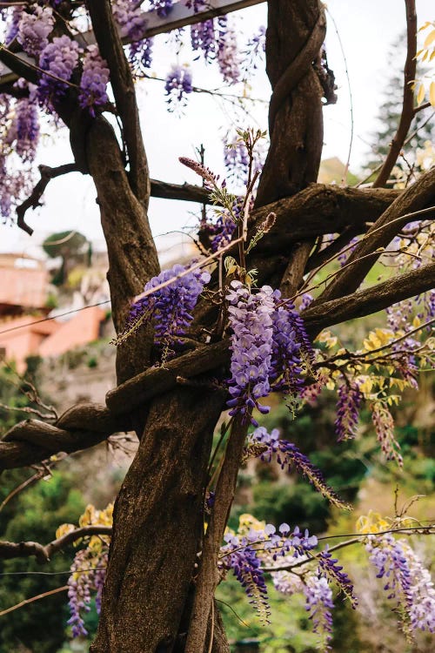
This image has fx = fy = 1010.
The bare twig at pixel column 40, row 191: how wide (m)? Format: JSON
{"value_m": 0.02}
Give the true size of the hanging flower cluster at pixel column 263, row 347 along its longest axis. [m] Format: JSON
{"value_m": 0.18}
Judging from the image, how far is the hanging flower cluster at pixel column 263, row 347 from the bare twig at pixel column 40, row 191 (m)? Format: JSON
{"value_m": 0.68}
